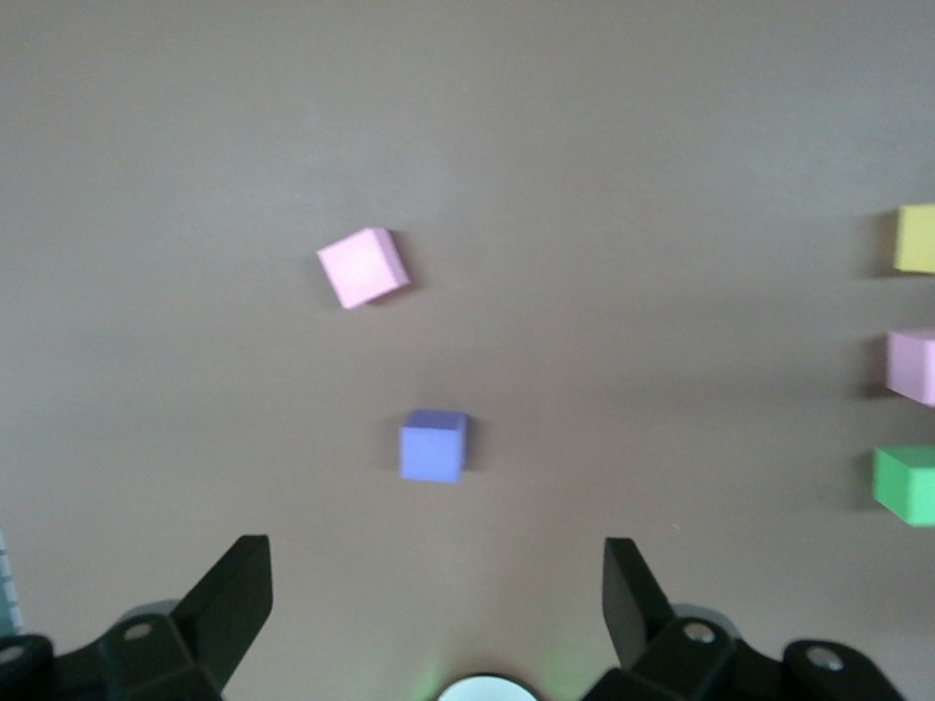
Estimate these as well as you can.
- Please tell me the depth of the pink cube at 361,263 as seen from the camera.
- 22.4 in.
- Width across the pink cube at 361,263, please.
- 2.9 in.
